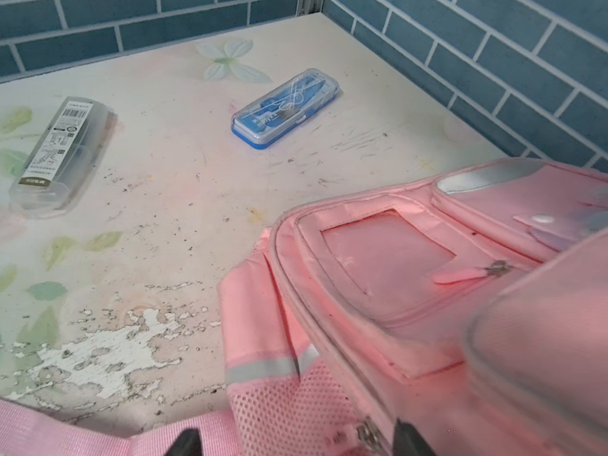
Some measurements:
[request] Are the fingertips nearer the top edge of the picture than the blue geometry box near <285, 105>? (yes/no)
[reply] no
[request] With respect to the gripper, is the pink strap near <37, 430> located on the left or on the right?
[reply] left
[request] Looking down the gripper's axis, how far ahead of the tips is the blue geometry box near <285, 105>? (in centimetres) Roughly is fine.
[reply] about 39cm
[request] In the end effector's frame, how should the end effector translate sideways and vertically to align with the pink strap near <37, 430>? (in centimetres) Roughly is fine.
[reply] left: 16cm, down: 11cm
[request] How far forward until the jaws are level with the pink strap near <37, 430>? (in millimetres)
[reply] about 91mm
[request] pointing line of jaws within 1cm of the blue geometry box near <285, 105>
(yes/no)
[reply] no
